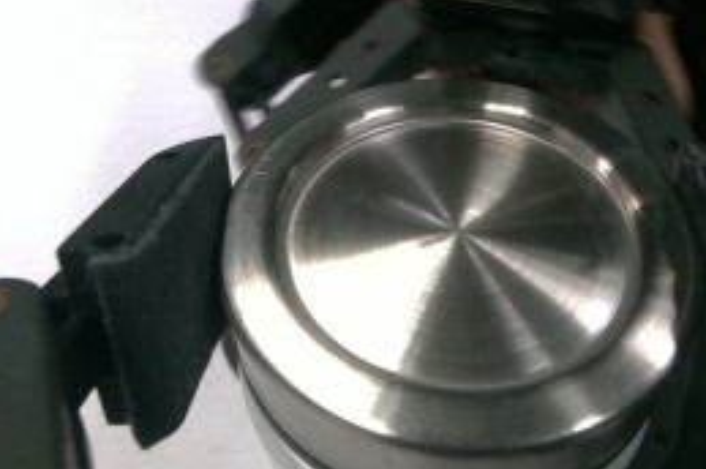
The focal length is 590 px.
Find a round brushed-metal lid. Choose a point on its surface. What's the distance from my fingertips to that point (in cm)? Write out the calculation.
Where the fingertips would meet: at (440, 206), depth ≈ 10.8 cm
Round brushed-metal lid: at (451, 279), depth ≈ 8.2 cm
Forward = object depth − fingertip depth = 8.2 − 10.8 = -2.6 cm
Right of the fingertips ≈ 0.0 cm
Down from the fingertips ≈ 1.1 cm
Distance = √(forward² + right² + down²) = √((-2.6)² + 0.0² + 1.1²) = 2.8 cm
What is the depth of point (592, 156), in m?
0.095
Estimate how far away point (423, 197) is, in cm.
9.0
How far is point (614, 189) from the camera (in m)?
0.091
